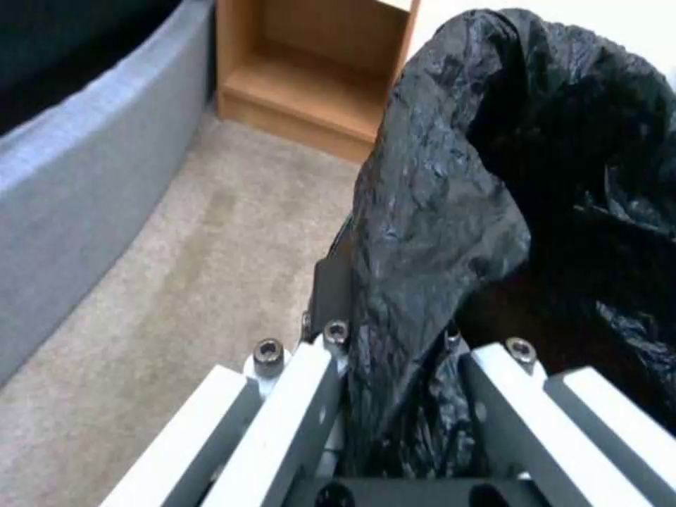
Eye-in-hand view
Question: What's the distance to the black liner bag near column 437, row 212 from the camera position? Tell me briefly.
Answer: Measured from the camera, the black liner bag near column 437, row 212 is 11 centimeters away.

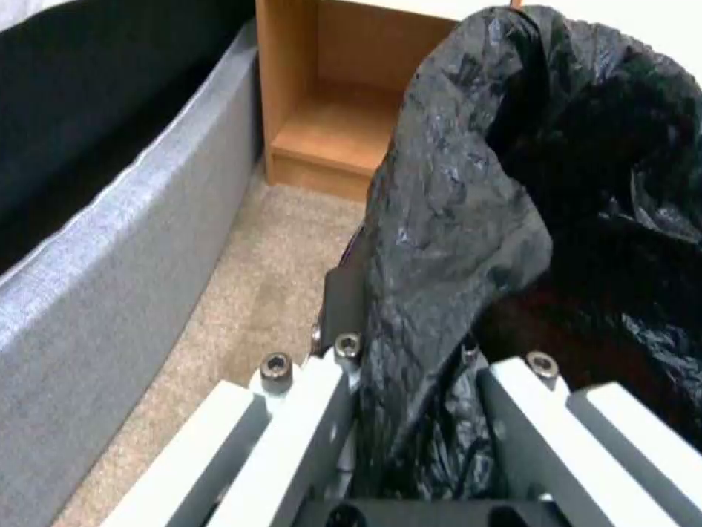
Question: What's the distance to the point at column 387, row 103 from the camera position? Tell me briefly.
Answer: Measured from the camera, the point at column 387, row 103 is 83 centimeters away.

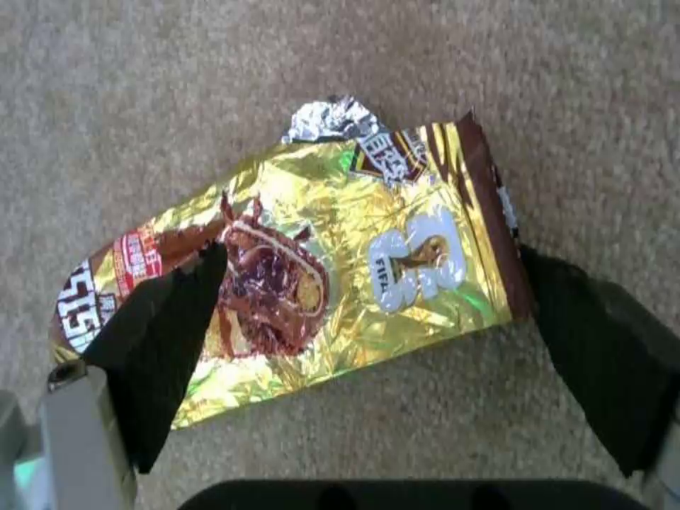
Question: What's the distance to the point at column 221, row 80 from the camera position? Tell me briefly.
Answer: Measured from the camera, the point at column 221, row 80 is 16 centimeters away.

